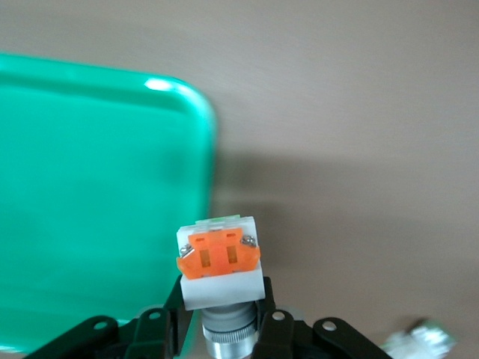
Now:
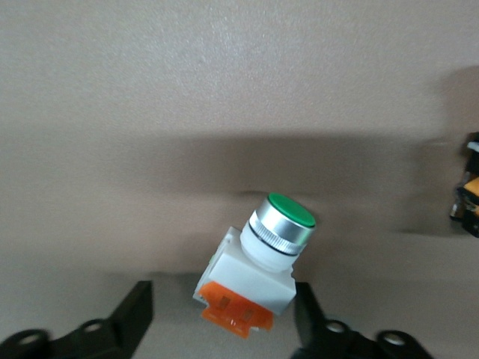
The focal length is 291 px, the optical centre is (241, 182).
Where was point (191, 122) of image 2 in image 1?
[399, 281]
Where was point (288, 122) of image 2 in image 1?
[445, 287]
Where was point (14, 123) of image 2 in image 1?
[308, 272]
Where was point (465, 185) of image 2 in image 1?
out of view
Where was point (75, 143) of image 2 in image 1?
[337, 284]
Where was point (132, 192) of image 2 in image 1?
[359, 309]
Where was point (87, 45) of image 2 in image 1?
[360, 244]
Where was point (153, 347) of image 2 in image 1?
out of view
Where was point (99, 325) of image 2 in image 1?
on the gripper
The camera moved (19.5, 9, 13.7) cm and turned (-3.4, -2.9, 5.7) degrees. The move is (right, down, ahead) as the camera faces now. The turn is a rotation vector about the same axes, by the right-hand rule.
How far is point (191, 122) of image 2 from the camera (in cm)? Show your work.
Match in image 1: (399, 281)
Lens distortion: small
With the camera's turn undone = (399, 281) rotated by (3.4, 2.9, -5.7) degrees = (424, 248)
Disparity in x = 424 - 191 = 233 px
Pixels from centre = 424 - 241 = 183 px
Depth = (focal length * move right - pixels from centre * move ahead) / disparity = (291 * 19.5 - 183 * 13.7) / 233 = (5674.5 - 2507.1) / 233 = 3167.4 / 233 = 13.6 cm
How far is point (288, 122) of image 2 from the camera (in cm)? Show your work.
Match in image 1: (445, 287)
Lens distortion: small
With the camera's turn undone = (445, 287) rotated by (3.4, 2.9, -5.7) degrees = (473, 250)
Disparity in x = 473 - 288 = 185 px
Pixels from centre = 473 - 241 = 232 px
Depth = (focal length * move right - pixels from centre * move ahead) / disparity = (291 * 19.5 - 232 * 13.7) / 185 = (5674.5 - 3178.4) / 185 = 2496.1 / 185 = 13.5 cm
